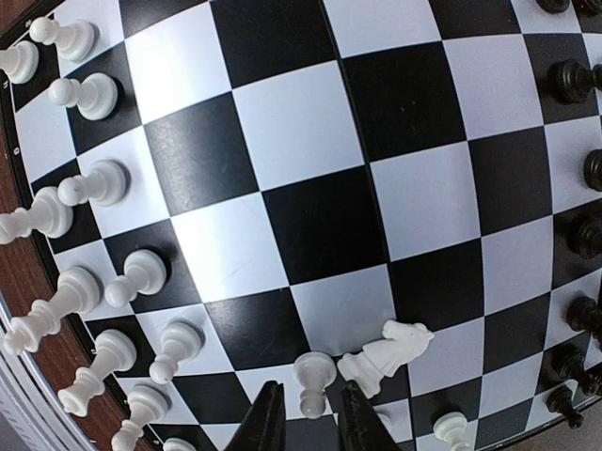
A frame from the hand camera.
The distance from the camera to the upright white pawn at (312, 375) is 0.096 m.
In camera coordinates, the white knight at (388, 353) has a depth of 0.101 m.
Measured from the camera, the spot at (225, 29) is 0.081 m away.
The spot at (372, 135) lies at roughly 0.088 m from the camera.
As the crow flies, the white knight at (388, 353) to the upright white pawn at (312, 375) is 0.027 m.
